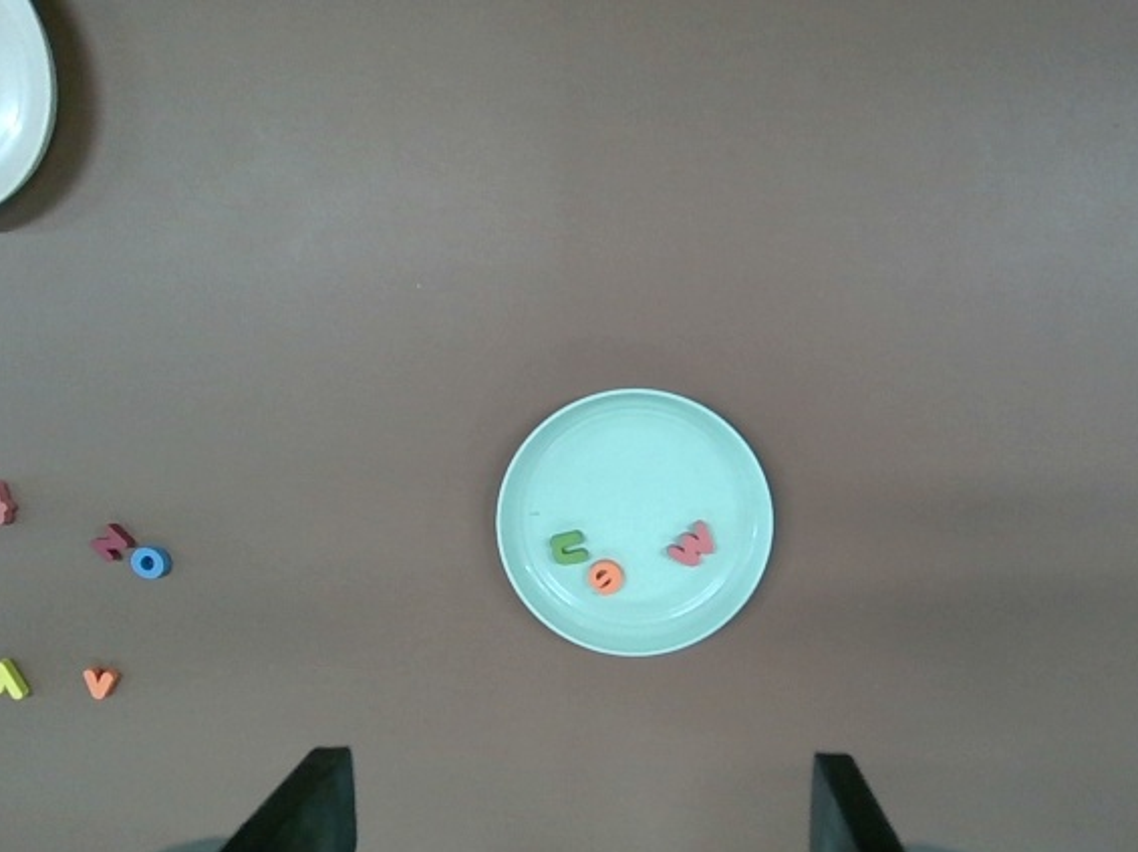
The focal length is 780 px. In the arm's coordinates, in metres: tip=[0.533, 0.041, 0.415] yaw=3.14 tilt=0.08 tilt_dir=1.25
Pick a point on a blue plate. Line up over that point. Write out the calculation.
Blue plate: pixel (625, 468)
Going straight down, the gripper lands at: (634, 461)
Gap right in the picture: about -0.007 m
Gap up in the picture: about -0.004 m
Picture right, in the arm's axes = (cos(yaw), sin(yaw)) = (cos(3.14), sin(3.14)) = (-1.000, 0.002)
Picture up, in the arm's axes = (-sin(yaw), cos(yaw)) = (-0.002, -1.000)
Move = gap right * picture right + gap up * picture up = -0.007 * (-1.000, 0.002) + (-0.004) * (-0.002, -1.000) = (0.007, 0.004) m
Target = tip + move = (0.533, 0.041) + (0.007, 0.004) = (0.540, 0.045) m
Length of the move = sqrt(0.007^2 + 0.004^2) = 0.008 m
Already lined up (within 0.02 m)? 0.008 < 0.02, so yes
